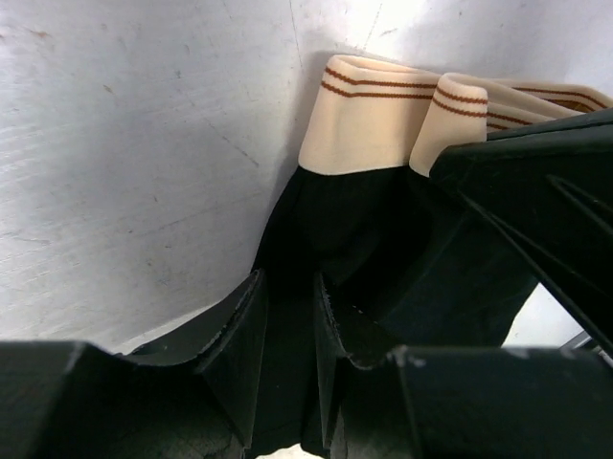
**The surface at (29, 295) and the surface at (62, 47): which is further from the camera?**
The surface at (29, 295)

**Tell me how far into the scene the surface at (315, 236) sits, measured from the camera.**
~14.8 cm

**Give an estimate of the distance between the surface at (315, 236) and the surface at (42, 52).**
~9.9 cm

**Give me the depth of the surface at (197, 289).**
~14.0 cm

